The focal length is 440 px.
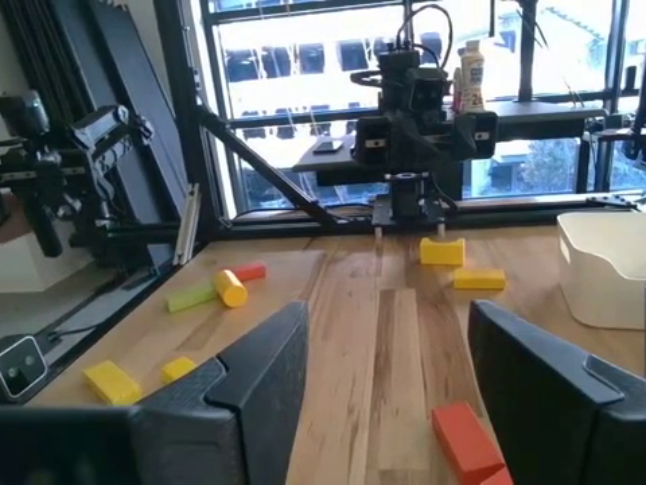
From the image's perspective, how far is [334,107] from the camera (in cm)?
356.7

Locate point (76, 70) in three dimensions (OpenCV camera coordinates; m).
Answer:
(-1.330, -0.928, 2.452)

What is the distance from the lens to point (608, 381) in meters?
0.06

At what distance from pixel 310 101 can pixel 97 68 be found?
1.58 metres

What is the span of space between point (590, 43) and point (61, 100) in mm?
3566

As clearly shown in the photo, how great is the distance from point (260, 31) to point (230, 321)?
350.8 cm

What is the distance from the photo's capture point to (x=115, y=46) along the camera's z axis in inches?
104.70

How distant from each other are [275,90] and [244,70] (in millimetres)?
301

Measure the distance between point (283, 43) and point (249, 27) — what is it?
0.987 feet

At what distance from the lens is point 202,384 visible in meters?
0.07

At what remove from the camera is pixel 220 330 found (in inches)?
19.58

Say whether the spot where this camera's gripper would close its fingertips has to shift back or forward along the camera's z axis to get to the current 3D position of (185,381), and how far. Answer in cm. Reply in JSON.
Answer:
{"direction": "back", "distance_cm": 4.0}

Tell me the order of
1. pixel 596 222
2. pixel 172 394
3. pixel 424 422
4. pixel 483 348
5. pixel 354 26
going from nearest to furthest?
pixel 172 394 → pixel 483 348 → pixel 424 422 → pixel 596 222 → pixel 354 26

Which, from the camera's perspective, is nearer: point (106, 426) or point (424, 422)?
point (106, 426)

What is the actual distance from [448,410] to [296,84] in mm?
3575

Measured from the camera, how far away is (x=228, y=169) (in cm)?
83.2

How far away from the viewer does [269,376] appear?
0.07m

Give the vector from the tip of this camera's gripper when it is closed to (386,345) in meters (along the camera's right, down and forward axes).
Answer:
(0.046, 0.083, 0.322)

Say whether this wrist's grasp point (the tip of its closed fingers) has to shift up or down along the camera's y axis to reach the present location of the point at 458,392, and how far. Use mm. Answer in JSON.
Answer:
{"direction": "down", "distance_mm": 104}

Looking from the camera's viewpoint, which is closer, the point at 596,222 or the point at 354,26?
the point at 596,222

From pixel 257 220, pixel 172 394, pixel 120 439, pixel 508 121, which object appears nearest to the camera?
pixel 120 439

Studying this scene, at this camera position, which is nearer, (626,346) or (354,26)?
(626,346)

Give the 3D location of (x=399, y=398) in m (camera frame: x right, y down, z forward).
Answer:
(0.063, 0.127, 0.355)

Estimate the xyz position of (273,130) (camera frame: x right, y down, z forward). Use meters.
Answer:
(-0.409, -0.955, 3.772)

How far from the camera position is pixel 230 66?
3.68 metres

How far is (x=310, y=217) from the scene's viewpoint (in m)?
0.79

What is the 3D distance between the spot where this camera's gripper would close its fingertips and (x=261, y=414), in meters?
0.05
